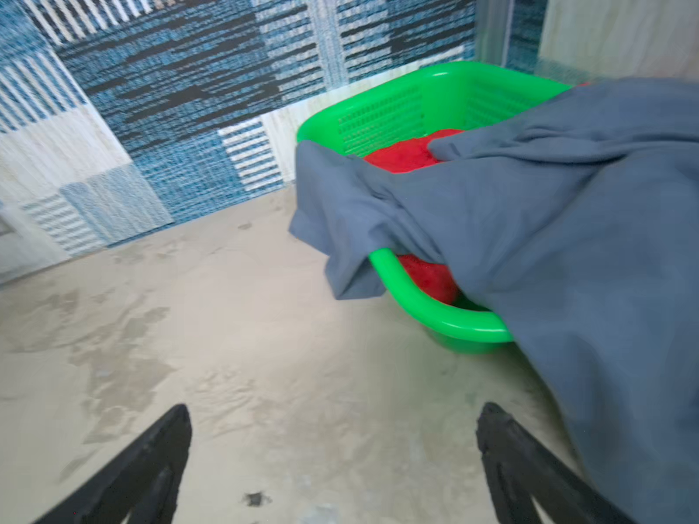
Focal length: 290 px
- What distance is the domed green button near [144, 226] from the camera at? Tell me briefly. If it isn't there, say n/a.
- n/a
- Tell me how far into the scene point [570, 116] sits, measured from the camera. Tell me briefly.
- Its depth is about 25.8 cm.
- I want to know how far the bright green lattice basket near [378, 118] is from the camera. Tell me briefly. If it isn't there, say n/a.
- The depth is 44.0 cm.
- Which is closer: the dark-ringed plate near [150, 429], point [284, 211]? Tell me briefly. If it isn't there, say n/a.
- n/a
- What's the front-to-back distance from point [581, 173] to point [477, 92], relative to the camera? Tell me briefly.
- 19.0 cm behind.
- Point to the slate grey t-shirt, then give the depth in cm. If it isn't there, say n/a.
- [601, 227], 16.3 cm
